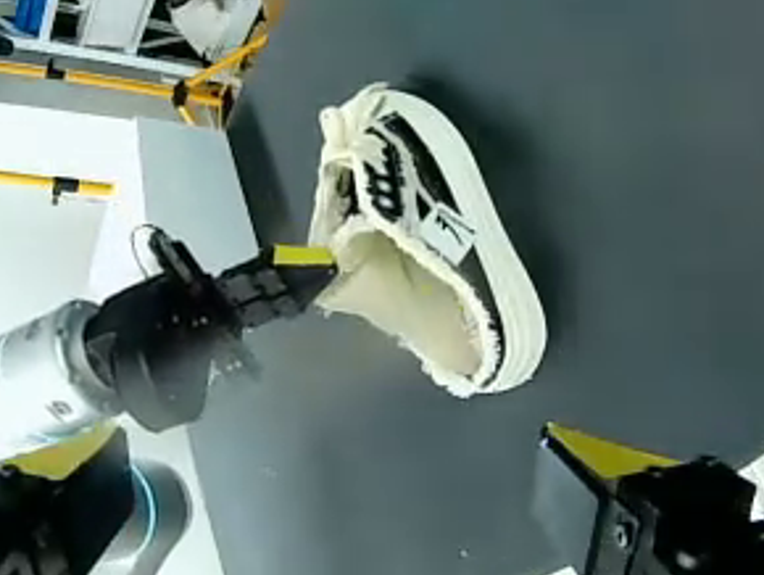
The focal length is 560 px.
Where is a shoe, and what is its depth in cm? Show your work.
Pixel: (404, 214)
Edge pixels: (327, 290), (495, 212)
Apparent size = √((495 - 327)² + (290 - 212)²) = 185 px
Physical size ≈ 12.4 cm
Depth = focal length × physical size / apparent size = 560 × 12.4 / 185 = 37.5 cm
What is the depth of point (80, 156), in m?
2.188
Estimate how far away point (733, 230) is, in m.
0.230
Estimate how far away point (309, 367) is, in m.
0.557
